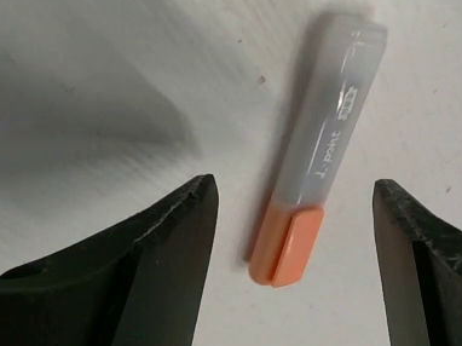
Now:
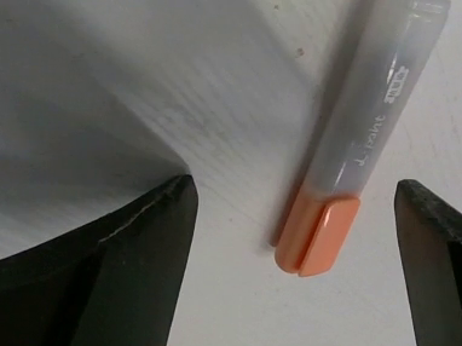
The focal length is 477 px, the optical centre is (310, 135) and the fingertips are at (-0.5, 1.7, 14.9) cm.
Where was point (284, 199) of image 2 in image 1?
[255, 214]
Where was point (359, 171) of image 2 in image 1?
[321, 183]
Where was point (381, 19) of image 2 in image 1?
[330, 48]
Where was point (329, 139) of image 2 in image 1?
[292, 156]
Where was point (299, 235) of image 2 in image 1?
[270, 247]
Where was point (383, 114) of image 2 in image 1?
[338, 130]
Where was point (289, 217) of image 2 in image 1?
[261, 230]
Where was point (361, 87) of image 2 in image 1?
[317, 108]
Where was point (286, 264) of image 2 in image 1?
[259, 276]
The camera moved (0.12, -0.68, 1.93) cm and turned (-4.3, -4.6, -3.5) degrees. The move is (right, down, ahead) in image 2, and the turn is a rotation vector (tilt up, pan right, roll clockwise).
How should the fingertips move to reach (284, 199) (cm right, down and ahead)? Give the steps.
In image 1: (255, 214)
Lens distortion: small
Corrected for the turn = (255, 214) rotated by (4.3, 4.6, 3.5) degrees = (290, 175)
Disparity in y = 175 - 199 = -24 px
Pixels from centre = 175 - 135 = 40 px
Depth = (focal length * move down - pixels from centre * move ahead) / disparity = (477 * (-0.68) - 40 * 1.93) / (-24) = (-324.36 - 77.2) / (-24) = -401.56 / (-24) = 16.7 cm
Right of the camera = (x - centre x) * depth / focal length = (284 - 310) * 16.7 / 477 = -0.9 cm
Down from the camera = (y - centre y) * depth / focal length = (199 - 135) * 16.7 / 477 = 2.2 cm
From the fingertips = (right, down, depth) - fingertips = (-0.9, 2.2, 16.7) - (-0.5, 1.7, 14.9) = (-0.4, 0.5, 1.8) cm
Between the fingers? maybe
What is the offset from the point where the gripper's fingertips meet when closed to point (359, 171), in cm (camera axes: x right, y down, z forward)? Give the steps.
In image 1: (321, 183)
Lens distortion: small
Corrected for the turn = (321, 183) rotated by (4.3, 4.6, 3.5) degrees = (357, 149)
Disparity in y = 149 - 171 = -22 px
Pixels from centre = 149 - 135 = 14 px
Depth = (focal length * move down - pixels from centre * move ahead) / disparity = (477 * (-0.68) - 14 * 1.93) / (-22) = (-324.36 - 27.02) / (-22) = -351.38 / (-22) = 16.0 cm
Right of the camera = (x - centre x) * depth / focal length = (359 - 310) * 16.0 / 477 = 1.6 cm
Down from the camera = (y - centre y) * depth / focal length = (171 - 135) * 16.0 / 477 = 1.2 cm
From the fingertips = (right, down, depth) - fingertips = (1.6, 1.2, 16.0) - (-0.5, 1.7, 14.9) = (2.1, -0.5, 1.1) cm
Between the fingers? maybe
